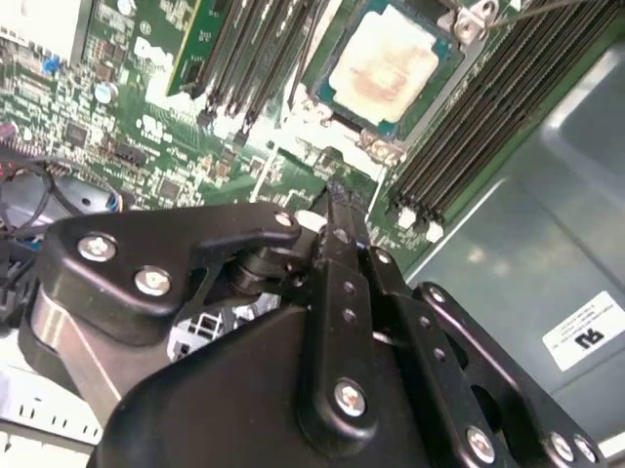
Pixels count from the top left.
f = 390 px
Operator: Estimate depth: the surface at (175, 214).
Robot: Approximately 3.5 inches.
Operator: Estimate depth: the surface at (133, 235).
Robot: Approximately 3.0 inches.
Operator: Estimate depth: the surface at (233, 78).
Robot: Approximately 7.7 inches.
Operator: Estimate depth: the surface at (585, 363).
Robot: Approximately 5.4 inches.
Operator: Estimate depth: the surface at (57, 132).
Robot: Approximately 8.5 inches.
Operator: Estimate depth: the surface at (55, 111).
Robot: Approximately 8.3 inches.
